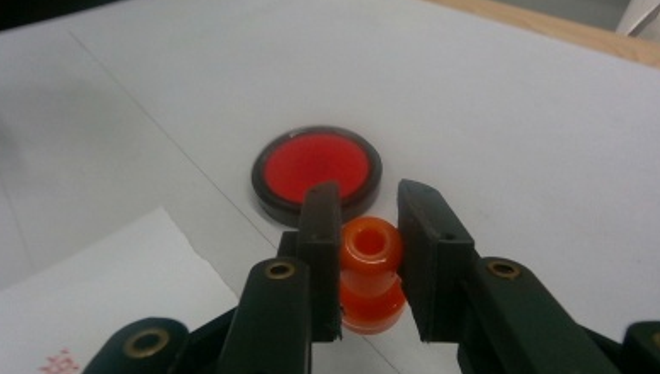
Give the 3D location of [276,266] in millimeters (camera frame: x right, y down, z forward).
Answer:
(-10, 15, 71)

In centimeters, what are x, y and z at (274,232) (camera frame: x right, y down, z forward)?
(-2.7, 2.2, 18.5)

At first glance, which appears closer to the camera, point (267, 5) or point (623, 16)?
point (267, 5)

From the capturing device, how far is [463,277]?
7.2 centimetres

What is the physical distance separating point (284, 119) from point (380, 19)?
6.98 inches

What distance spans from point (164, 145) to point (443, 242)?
215mm

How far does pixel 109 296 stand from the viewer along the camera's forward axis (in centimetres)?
16.5

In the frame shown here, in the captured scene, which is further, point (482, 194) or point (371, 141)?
point (371, 141)

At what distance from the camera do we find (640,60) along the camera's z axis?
1.026 feet

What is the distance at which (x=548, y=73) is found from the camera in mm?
274

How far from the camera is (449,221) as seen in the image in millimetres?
77

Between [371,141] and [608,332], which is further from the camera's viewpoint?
[371,141]

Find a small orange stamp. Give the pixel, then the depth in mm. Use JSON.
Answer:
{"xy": [368, 274], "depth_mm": 87}

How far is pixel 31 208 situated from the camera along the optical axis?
0.206 metres

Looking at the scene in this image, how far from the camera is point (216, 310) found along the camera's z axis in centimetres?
15.7

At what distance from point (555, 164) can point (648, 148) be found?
5.9 cm

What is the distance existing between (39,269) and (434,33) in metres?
0.331

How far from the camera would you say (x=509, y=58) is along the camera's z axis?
0.294 meters
